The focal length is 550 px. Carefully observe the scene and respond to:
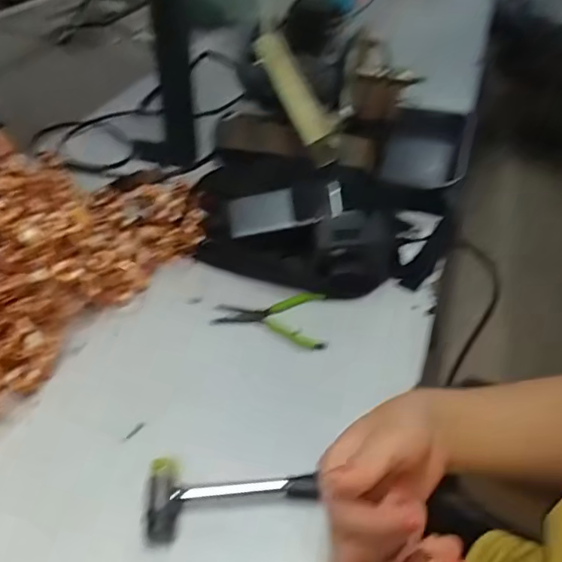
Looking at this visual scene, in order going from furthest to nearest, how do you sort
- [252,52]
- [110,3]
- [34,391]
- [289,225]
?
[110,3] > [252,52] > [289,225] > [34,391]

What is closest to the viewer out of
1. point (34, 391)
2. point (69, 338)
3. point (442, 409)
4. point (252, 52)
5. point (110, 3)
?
point (442, 409)

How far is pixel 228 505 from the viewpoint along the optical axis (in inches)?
15.99

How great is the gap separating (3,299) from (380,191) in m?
0.45

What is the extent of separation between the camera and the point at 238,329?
0.57 m

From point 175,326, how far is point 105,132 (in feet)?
1.49

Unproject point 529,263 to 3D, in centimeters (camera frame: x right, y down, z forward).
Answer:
(91.1, -6.3, 201.5)

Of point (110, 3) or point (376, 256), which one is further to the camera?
point (110, 3)

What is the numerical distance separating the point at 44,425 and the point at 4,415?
1.37 inches

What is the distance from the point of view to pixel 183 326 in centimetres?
56.8

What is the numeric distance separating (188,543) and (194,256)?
332 millimetres

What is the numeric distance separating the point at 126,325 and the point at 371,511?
362mm

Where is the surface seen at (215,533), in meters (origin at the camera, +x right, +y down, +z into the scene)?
(-0.048, 0.184, 0.396)

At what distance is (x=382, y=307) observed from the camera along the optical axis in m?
0.59

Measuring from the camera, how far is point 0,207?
0.50 meters

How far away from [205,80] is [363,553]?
30.89 inches

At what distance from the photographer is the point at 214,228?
664 mm

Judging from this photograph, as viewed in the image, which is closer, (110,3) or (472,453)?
(472,453)

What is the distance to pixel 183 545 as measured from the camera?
0.39 metres

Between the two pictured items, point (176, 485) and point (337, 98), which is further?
point (337, 98)

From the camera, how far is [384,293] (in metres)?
0.60

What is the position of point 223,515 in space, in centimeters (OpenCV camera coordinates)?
(-4.2, 17.4, 40.2)

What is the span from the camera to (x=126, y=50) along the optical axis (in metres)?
1.26
